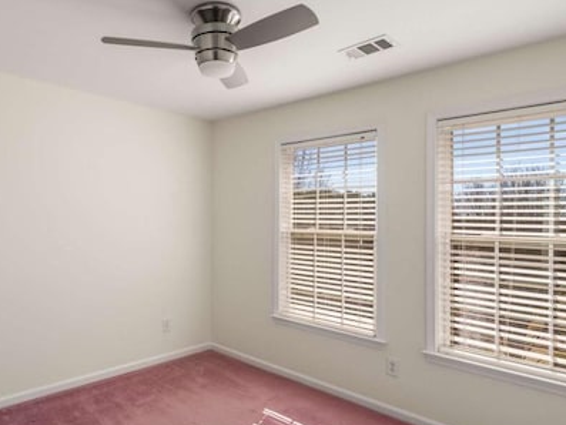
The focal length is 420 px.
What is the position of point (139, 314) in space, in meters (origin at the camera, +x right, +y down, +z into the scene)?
(-1.35, 0.95, 3.72)

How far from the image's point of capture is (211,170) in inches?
175

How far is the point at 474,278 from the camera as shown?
9.60ft

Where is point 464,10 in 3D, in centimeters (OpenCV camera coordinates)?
(88, -101, 229)

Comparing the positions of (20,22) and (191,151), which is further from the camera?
(191,151)

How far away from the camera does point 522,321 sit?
2.75m

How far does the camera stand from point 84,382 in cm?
325

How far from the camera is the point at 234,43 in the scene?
80.8 inches

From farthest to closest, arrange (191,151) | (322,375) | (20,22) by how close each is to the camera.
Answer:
(191,151) → (322,375) → (20,22)

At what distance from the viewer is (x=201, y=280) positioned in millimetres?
4343

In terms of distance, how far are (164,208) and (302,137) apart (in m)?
1.48

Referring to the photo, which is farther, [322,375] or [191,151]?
[191,151]

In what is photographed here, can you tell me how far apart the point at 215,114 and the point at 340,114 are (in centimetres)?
131

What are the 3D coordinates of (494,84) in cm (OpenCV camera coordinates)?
(127, -78, 284)

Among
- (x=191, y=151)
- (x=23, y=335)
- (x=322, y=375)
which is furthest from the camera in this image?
(x=191, y=151)

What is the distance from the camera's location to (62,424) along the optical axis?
260 centimetres

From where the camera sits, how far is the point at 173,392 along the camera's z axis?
3.23m

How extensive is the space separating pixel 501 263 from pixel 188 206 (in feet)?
8.92

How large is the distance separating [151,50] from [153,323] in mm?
2487

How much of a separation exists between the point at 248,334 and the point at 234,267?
2.22 feet

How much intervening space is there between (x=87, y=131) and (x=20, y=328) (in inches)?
65.2

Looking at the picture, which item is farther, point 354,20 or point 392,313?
point 392,313

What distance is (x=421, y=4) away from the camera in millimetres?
2213
